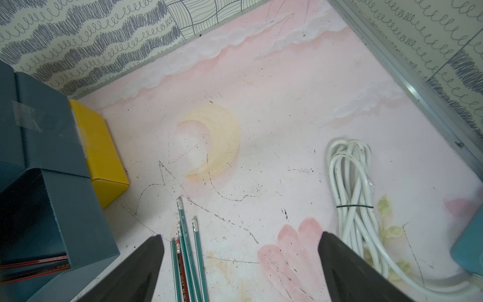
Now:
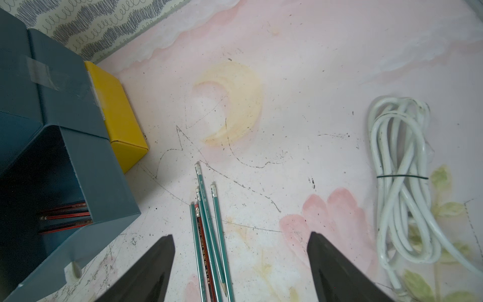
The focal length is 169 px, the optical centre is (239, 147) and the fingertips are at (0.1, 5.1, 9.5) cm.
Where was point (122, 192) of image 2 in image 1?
[102, 232]
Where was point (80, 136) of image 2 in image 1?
[62, 177]
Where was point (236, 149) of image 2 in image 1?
[217, 183]
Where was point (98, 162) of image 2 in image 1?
[79, 203]
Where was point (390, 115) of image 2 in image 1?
[341, 155]
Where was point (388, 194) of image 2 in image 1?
[345, 222]
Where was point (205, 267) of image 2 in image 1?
out of view
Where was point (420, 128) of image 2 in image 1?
[363, 167]
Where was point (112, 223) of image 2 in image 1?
[90, 267]
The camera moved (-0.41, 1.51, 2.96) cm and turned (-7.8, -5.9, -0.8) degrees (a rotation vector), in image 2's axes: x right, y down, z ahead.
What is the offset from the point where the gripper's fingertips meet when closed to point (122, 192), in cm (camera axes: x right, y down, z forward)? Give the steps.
Match in image 1: (102, 232)
Lens distortion: small, but non-square pixels can throw off triangulation
Depth ≈ 22.1 cm
Right of the camera ≈ -15.3 cm
Down from the camera ≈ 5.4 cm
Offset = (right, down, depth) - fingertips = (-15.3, 5.4, 22.1) - (0.1, 5.1, 9.5) = (-15.4, 0.3, 12.6) cm
Between the fingers? no
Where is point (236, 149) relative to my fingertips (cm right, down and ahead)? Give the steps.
Match in image 1: (217, 183)
Lens distortion: small, but non-square pixels can throw off triangulation
Depth ≈ 27.8 cm
Right of the camera = (x - centre x) * depth / focal length = (236 - 239) * 27.8 / 169 = -0.5 cm
Down from the camera = (y - centre y) * depth / focal length = (149 - 147) * 27.8 / 169 = 0.3 cm
Offset = (right, down, depth) - fingertips = (-0.5, 0.3, 27.8) - (0.1, 5.1, 9.5) = (-0.6, -4.8, 18.3) cm
Between the fingers? no
